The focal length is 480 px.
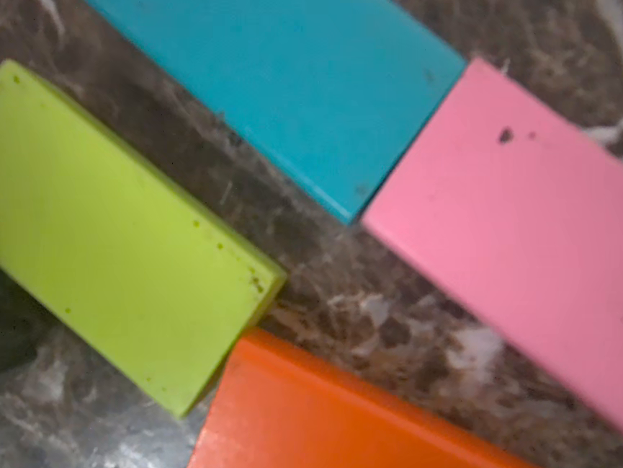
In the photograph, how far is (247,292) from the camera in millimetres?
80

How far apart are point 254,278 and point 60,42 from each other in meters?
0.064

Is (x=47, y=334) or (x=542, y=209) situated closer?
(x=542, y=209)

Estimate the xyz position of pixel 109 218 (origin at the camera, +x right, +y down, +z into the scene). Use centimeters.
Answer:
(-3.5, -0.2, 8.4)

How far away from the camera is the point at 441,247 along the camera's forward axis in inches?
3.07

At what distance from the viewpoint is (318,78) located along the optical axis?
0.081 metres

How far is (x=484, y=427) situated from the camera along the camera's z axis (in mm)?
89

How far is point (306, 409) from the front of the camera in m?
0.078

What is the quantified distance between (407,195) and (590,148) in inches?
1.06

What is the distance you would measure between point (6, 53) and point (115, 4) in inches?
1.40

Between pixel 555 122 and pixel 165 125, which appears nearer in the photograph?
pixel 555 122

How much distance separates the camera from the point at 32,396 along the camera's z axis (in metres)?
0.098

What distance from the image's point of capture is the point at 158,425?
0.313 ft

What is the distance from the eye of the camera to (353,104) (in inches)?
3.18

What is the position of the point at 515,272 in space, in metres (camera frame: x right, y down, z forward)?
(0.031, 0.006, 0.077)

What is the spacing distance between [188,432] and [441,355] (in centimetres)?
5.3

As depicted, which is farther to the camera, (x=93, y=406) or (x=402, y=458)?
(x=93, y=406)

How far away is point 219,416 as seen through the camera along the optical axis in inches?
3.10

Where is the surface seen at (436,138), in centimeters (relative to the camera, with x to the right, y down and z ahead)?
(1.9, -1.3, 7.9)

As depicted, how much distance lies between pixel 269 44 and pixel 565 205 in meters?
0.052

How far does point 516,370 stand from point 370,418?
0.031m
